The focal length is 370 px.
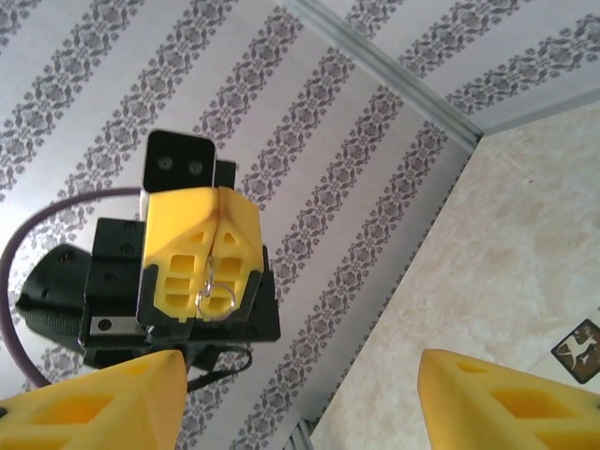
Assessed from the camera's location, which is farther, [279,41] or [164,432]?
[279,41]

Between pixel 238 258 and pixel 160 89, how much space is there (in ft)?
2.196

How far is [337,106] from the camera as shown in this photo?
2.585ft

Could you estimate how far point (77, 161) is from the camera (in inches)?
26.82

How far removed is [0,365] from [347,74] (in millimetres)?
874

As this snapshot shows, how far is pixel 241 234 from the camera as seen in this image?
0.490 feet

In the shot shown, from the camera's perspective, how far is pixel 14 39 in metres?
0.657

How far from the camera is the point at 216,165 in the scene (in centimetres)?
24.1

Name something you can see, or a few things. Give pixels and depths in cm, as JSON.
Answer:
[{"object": "box", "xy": [581, 347], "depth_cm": 27.8}, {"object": "key", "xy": [209, 273], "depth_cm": 15.6}]

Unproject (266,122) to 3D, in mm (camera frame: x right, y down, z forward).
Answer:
(-69, -219, 757)

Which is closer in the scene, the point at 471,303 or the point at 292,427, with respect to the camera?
the point at 471,303

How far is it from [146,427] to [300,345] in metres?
0.741

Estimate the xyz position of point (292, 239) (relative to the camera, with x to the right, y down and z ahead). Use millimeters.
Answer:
(-17, 22, 774)

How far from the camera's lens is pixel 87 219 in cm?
68.8

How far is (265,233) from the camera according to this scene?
29.98 inches

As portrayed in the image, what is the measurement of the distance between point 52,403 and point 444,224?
73.2cm

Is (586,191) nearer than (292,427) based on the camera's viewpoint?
Yes

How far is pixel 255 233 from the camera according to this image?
0.161 meters
